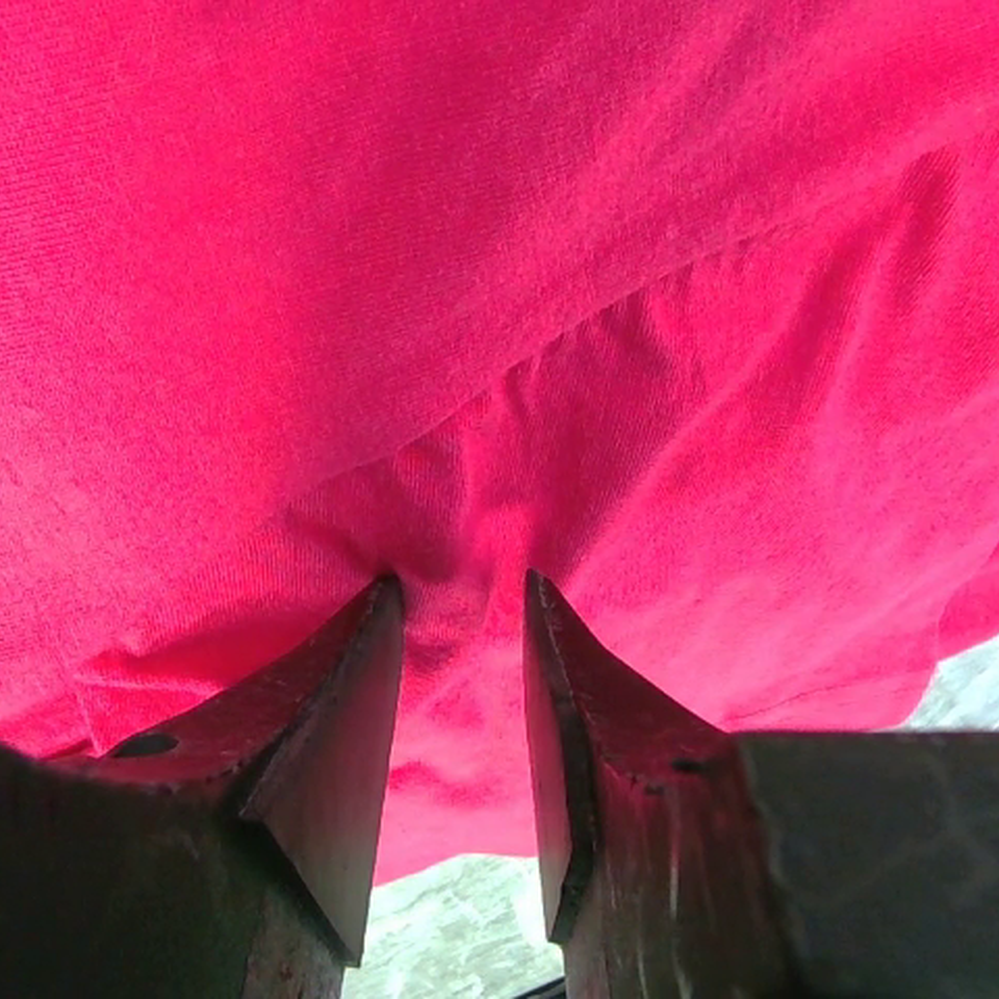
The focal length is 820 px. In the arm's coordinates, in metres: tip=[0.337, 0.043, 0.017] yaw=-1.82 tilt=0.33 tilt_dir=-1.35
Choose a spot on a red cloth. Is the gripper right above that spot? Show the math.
Red cloth: at (725, 313)
Spot straight below the gripper: (459, 596)
Gap right in the image ≈ 0.044 m
Gap up in the image ≈ 0.051 m
Image right, in the arm's axes = (cos(yaw), sin(yaw)) = (cos(-1.82), sin(-1.82)) = (-0.247, -0.969)
Image up, in the arm's axes = (-sin(yaw), cos(yaw)) = (0.969, -0.247)
Move = gap right × image right + gap up × image up = 0.044 × (-0.247, -0.969) + 0.051 × (0.969, -0.247) = (0.039, -0.055) m
Goal = tip + move = (0.337, 0.043) + (0.039, -0.055) = (0.376, -0.012) m
Length of the move = √(0.039² + (-0.055)²) = 0.067 m
Lined up (within 0.02 m)? 0.067 ≥ 0.02, so no
